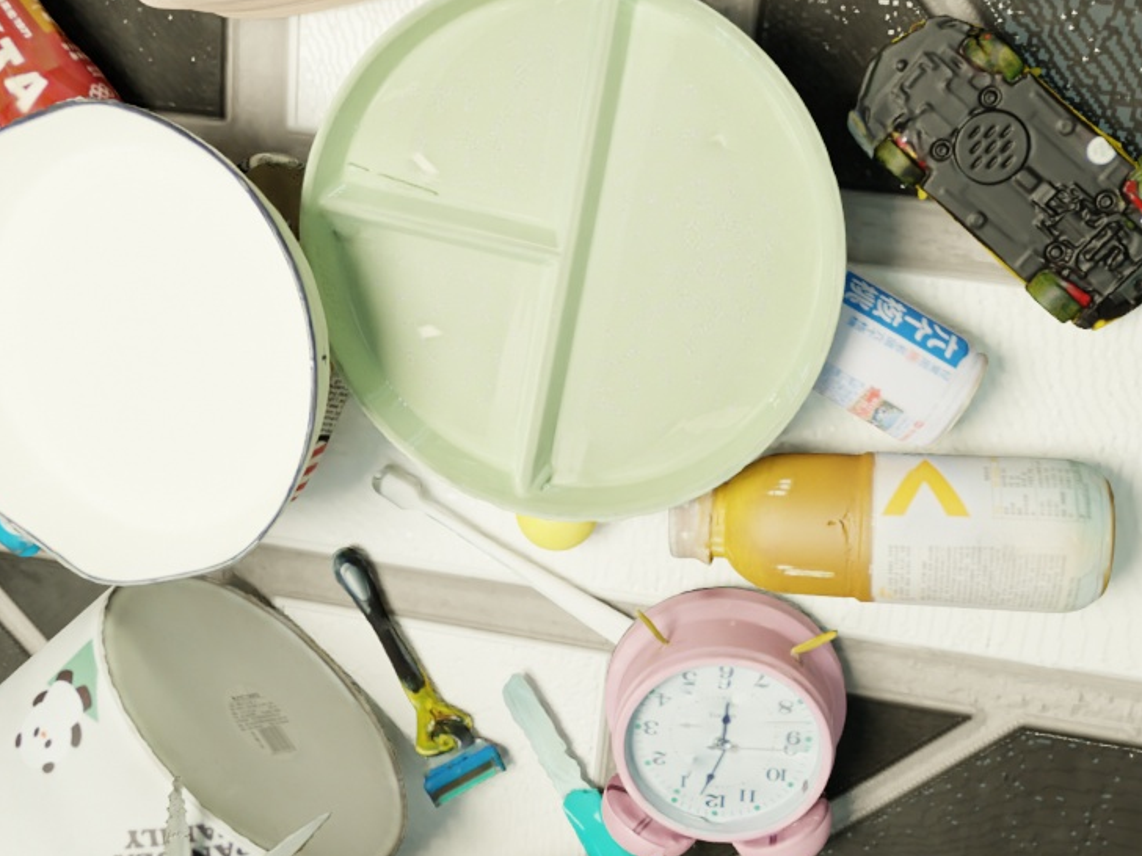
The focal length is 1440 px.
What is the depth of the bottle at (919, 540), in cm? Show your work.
Edges: (668, 520), (1114, 537)
True size across the view ≈ 19.9 cm
Size in pixels = √((1114 - 668)² + (537 - 520)²) = 446 px
Distance from the camera = focal length × true size / size in pixels = 1440 × 19.9 / 446 = 64.3 cm
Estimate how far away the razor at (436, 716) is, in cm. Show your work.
Edges: (340, 550), (474, 787)
True size across the view ≈ 14.0 cm
Size in pixels = √((474 - 340)² + (787 - 550)²) = 272 px
Distance from the camera = focal length × true size / size in pixels = 1440 × 14.0 / 272 = 74.1 cm
